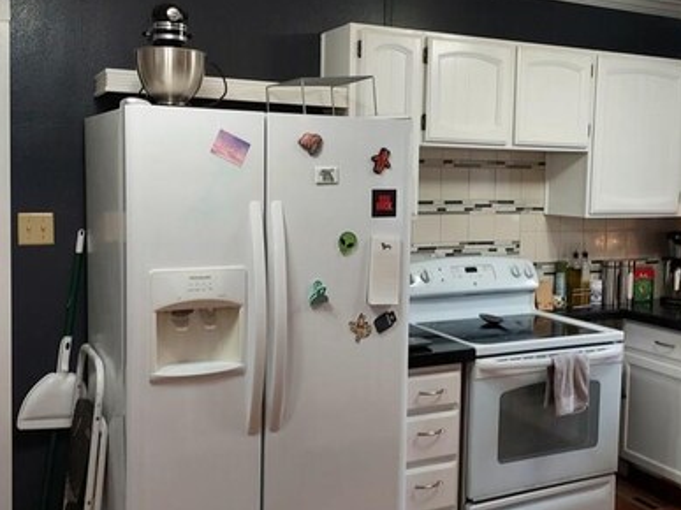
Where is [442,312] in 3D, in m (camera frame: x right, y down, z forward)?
(0.44, 0.24, 3.34)

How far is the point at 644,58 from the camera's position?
11.4 feet

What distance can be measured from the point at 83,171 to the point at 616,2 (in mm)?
2563

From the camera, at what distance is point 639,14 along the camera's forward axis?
3.78 m

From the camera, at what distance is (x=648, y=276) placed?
12.7 ft

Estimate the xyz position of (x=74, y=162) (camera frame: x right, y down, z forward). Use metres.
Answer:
(-0.91, -0.32, 2.76)

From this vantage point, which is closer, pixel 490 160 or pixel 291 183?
pixel 291 183

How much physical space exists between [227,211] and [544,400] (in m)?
1.46

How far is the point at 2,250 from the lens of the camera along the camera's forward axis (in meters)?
2.69

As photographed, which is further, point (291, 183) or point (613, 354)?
point (613, 354)

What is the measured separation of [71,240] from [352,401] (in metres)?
1.14

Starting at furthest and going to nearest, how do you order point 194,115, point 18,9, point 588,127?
point 588,127
point 18,9
point 194,115

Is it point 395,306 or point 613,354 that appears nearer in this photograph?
point 395,306

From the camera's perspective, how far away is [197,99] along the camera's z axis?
9.09ft

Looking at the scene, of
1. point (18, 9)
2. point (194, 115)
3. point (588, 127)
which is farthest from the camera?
point (588, 127)

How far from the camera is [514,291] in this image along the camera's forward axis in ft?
11.4

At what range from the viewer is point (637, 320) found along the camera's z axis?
140 inches

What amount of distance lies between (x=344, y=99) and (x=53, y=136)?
102 centimetres

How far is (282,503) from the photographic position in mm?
2402

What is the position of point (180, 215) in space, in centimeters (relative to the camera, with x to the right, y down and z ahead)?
(-43, -11, 218)

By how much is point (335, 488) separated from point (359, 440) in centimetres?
16

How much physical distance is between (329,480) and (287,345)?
1.55ft

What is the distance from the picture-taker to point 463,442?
2860mm
